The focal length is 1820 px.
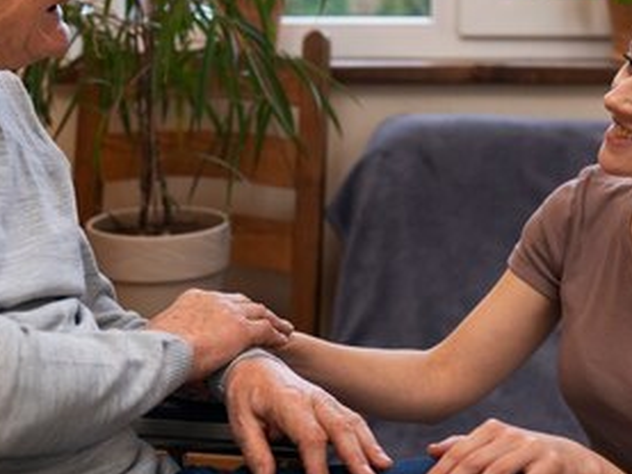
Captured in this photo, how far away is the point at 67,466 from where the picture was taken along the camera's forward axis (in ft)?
5.31

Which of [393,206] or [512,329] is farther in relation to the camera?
[393,206]

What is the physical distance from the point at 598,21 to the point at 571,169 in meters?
0.53

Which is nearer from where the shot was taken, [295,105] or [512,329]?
[512,329]

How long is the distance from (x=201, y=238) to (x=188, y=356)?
1156 mm

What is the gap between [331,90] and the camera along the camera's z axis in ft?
10.2

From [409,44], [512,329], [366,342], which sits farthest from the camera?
[409,44]

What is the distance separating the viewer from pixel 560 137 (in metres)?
2.82

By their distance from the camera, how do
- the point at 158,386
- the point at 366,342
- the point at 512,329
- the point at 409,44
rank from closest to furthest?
1. the point at 158,386
2. the point at 512,329
3. the point at 366,342
4. the point at 409,44

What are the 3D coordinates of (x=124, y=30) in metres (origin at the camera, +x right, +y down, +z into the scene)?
(-0.30, -0.32, 2.80)

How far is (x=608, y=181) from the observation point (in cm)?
200

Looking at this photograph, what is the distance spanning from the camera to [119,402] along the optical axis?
1.55 m

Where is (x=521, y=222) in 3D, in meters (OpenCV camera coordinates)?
(0.32, -0.02, 2.80)

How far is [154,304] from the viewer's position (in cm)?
282

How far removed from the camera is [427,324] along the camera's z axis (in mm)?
2748

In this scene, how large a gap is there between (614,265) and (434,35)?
1436 millimetres

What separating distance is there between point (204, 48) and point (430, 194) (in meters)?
0.41

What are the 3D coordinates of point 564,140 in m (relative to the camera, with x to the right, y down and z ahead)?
(0.38, -0.15, 2.81)

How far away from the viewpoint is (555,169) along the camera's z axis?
280cm

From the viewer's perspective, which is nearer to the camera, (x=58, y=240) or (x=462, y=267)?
(x=58, y=240)

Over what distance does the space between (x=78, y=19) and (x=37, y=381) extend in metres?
1.40

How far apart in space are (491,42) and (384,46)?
0.19 metres

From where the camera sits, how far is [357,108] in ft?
10.2
